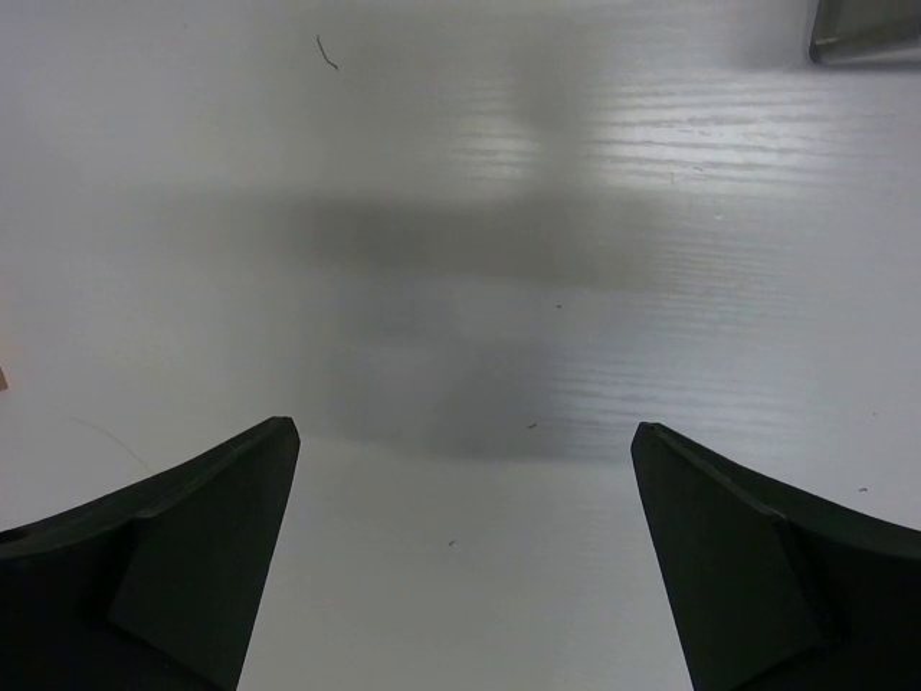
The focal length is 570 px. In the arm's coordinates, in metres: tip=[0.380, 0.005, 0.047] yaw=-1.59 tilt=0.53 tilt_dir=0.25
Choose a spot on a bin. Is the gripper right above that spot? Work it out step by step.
Bin: at (864, 32)
Where the gripper would land: (488, 354)
Offset right in the picture ≈ 0.104 m
Offset up in the picture ≈ 0.100 m
Picture right, in the arm's axes = (cos(yaw), sin(yaw)) = (cos(-1.59), sin(-1.59)) = (-0.019, -1.000)
Picture up, in the arm's axes = (-sin(yaw), cos(yaw)) = (1.000, -0.019)
Move = offset right * picture right + offset up * picture up = 0.104 * (-0.019, -1.000) + 0.100 * (1.000, -0.019) = (0.098, -0.106) m
Target = tip + move = (0.380, 0.005) + (0.098, -0.106) = (0.478, -0.101) m
Length of the move = sqrt(0.098^2 + (-0.106)^2) = 0.144 m
Lined up (within 0.02 m)? 0.144 >= 0.02, so no
